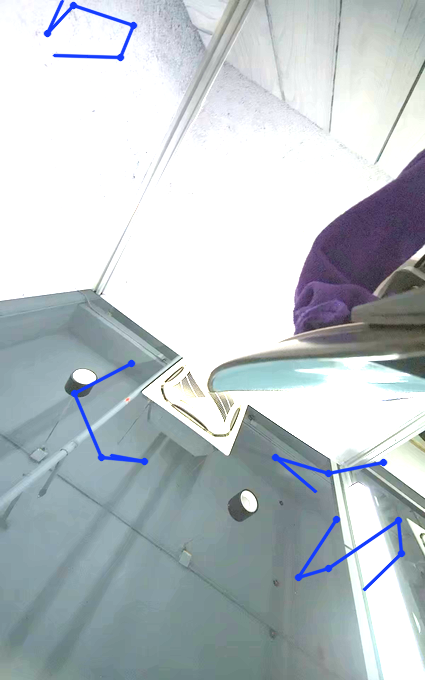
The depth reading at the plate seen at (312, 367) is 8.8 cm.
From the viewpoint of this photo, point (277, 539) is 192.1 cm away.
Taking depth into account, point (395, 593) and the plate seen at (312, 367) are 64.4 cm apart.
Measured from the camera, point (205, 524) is 173.8 cm away.
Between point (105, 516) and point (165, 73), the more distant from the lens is point (105, 516).
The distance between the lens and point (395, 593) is 44.6 cm.
